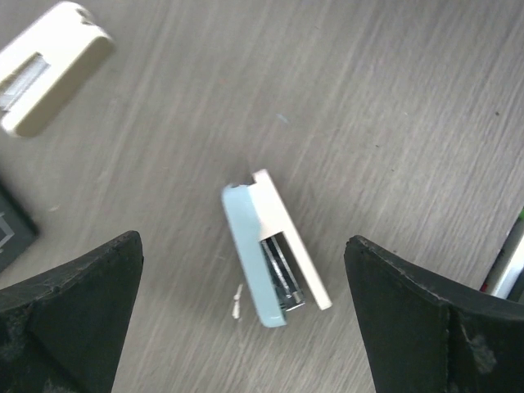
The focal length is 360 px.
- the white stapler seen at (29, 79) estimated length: 96 millimetres
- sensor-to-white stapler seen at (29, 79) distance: 258 millimetres
